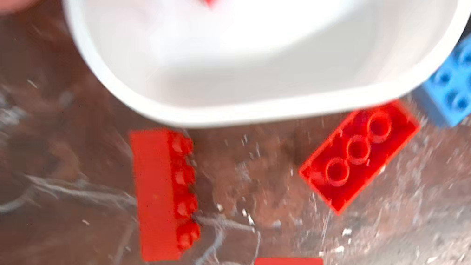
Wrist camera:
breadth of the red lego at pixel (376, 131) (millimetres) ... 33
length estimate for the red lego at pixel (376, 131) (millimetres) ... 64
direct distance the white rounded plastic tub at pixel (336, 19)–the red lego at pixel (376, 131) (millimetres) ... 67
